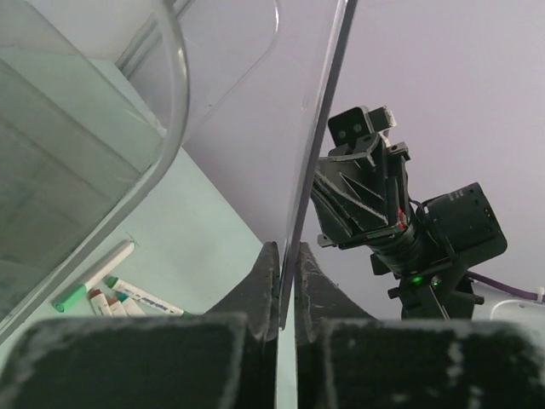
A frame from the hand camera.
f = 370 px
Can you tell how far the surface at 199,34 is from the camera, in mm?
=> I'd say 668 mm.
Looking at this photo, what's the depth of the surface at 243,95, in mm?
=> I'd say 675 mm.
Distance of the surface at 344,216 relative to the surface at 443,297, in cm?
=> It's about 15.1 cm.
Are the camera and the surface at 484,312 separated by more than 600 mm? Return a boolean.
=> False
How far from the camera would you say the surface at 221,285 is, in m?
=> Around 0.535 m.
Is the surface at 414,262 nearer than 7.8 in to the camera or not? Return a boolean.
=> False
